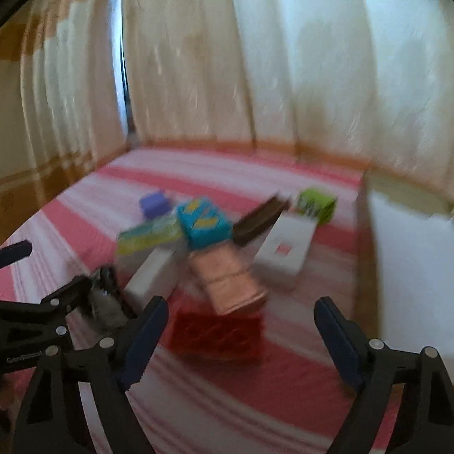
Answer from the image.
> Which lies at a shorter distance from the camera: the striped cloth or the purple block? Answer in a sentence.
The striped cloth is the nearer one.
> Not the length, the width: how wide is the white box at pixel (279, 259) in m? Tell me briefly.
Roughly 0.041 m.
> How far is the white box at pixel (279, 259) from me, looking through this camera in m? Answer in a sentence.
It's 0.179 m away.
